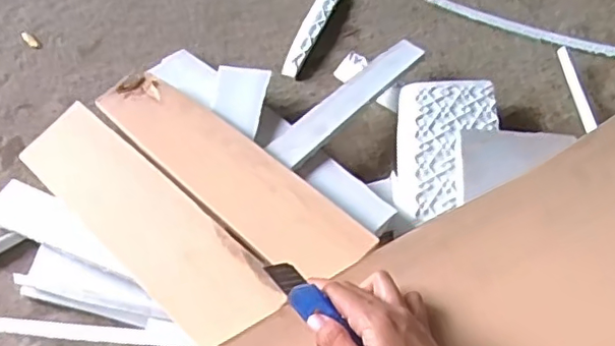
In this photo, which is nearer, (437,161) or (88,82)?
(437,161)

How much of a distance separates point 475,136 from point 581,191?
0.095 m

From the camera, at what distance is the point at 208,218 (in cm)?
49.3

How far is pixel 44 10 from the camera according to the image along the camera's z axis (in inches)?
26.47

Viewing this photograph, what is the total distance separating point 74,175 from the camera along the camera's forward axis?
1.737ft

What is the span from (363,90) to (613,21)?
286mm

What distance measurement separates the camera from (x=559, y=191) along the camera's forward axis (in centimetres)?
47.1

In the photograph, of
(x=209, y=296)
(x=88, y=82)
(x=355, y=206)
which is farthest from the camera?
(x=88, y=82)

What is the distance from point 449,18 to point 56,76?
1.352ft

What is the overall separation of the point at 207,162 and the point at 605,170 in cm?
32.0

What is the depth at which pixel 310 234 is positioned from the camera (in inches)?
18.93

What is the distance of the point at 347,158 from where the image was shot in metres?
0.583

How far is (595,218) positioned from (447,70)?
22.6 cm

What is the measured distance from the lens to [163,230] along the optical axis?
494 millimetres

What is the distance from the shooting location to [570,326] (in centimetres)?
42.3

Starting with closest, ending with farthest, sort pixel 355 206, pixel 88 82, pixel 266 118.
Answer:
pixel 355 206 → pixel 266 118 → pixel 88 82

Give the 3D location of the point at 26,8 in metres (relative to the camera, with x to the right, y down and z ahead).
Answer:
(-0.306, -0.179, 0.674)

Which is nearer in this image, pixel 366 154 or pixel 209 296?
pixel 209 296

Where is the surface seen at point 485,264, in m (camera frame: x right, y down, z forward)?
(0.129, 0.066, 0.449)

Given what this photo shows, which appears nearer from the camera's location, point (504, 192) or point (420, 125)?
point (504, 192)

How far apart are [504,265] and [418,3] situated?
1.064ft

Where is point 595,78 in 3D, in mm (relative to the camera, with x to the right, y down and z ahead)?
(284, -93, 606)

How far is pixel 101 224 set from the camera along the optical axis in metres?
0.503
